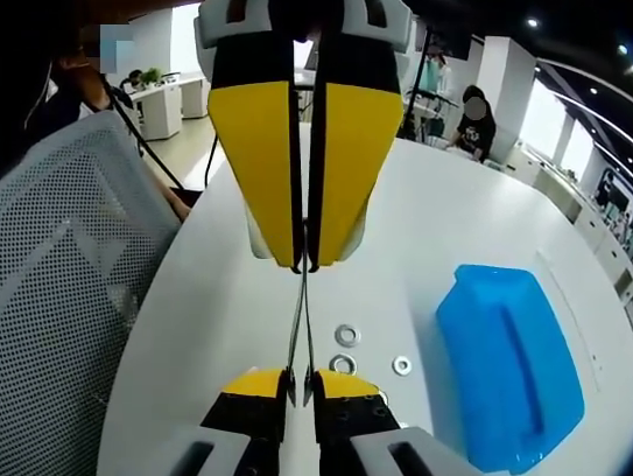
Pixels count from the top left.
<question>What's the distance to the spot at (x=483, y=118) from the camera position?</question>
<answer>149.6 cm</answer>
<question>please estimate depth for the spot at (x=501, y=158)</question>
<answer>167.5 cm</answer>
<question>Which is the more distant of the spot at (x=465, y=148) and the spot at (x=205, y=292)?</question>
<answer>the spot at (x=465, y=148)</answer>
